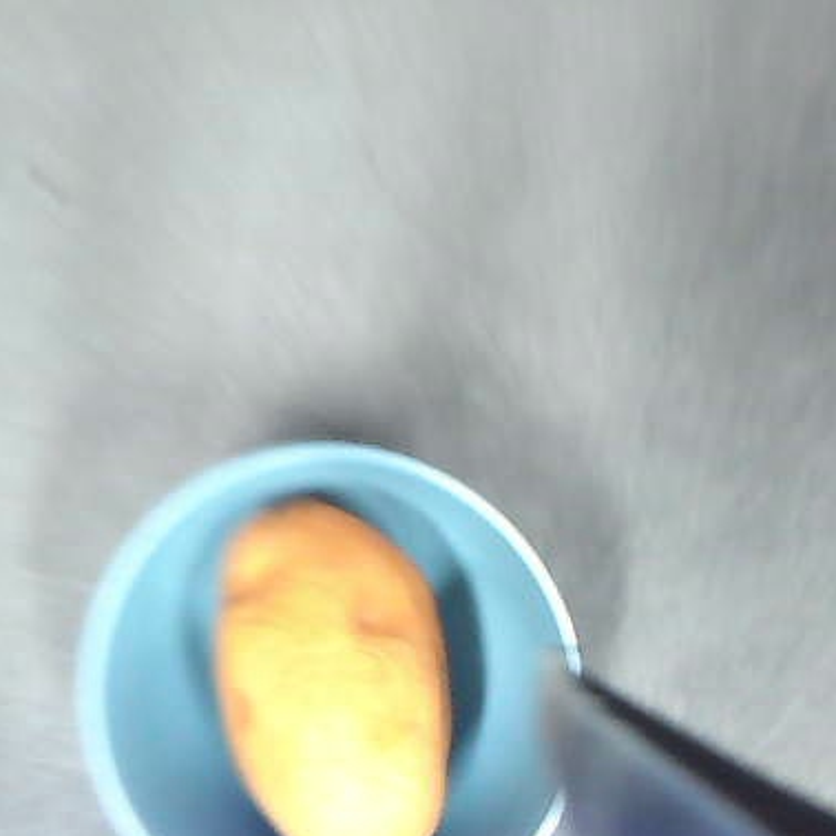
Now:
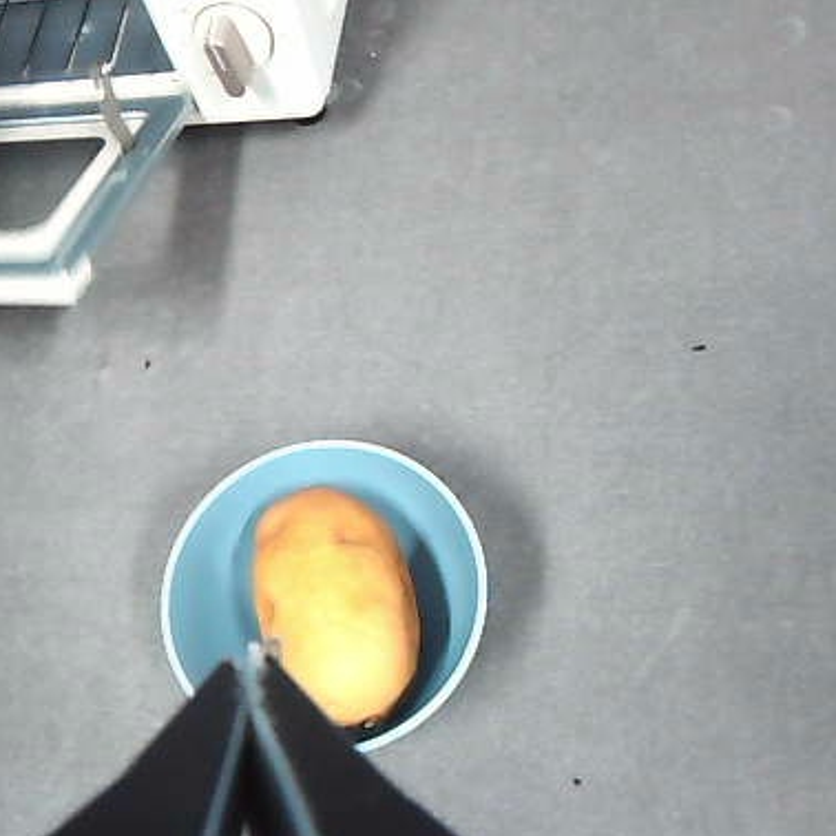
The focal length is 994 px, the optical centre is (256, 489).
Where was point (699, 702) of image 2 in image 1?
hidden
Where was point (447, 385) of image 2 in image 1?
[517, 307]
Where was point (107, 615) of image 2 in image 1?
out of view
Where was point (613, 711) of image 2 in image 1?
hidden
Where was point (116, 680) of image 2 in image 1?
[7, 688]
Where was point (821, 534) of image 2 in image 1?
out of view
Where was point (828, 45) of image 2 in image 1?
out of view
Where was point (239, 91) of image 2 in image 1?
out of view
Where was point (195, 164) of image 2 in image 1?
out of view
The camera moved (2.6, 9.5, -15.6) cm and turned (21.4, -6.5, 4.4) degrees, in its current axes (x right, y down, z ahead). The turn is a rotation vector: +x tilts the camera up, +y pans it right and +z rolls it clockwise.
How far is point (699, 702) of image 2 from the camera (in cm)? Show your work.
Same point in image 1: hidden, so can't triangulate
Estimated depth ~ 36.5 cm
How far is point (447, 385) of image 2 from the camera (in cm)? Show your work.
Same point in image 1: (517, 307)
Lens distortion: small
Corrected for the turn = (517, 307) rotated by (-21.4, 6.5, -4.4) degrees = (641, 658)
Parallax in y = 658 - 385 = 273 px
Pixels from centre = 658 - 489 = 169 px
Depth = (focal length * move down - pixels from centre * move ahead) / parallax = (994 * 9.5 - 169 * (-15.6)) / 273 = (9443 - (-2636.4)) / 273 = 12079.4 / 273 = 44.2 cm
